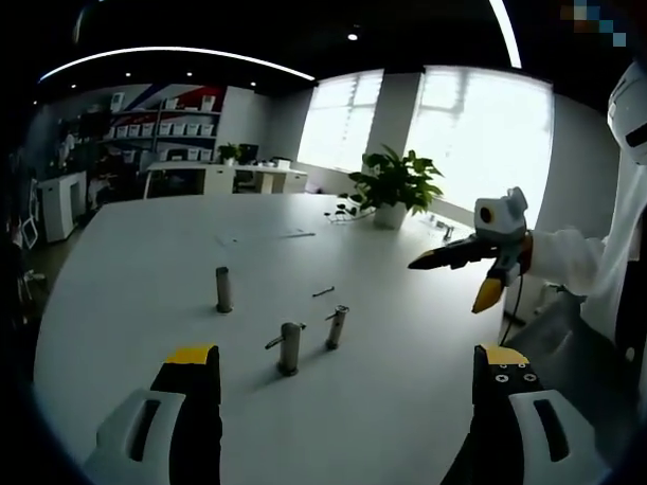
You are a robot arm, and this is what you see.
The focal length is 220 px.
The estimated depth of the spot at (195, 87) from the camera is 3574 mm.
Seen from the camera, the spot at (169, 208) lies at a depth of 690 mm.
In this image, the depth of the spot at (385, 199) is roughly 856 mm.
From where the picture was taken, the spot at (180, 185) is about 3913 mm away.
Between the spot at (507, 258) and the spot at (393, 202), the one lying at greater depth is the spot at (393, 202).
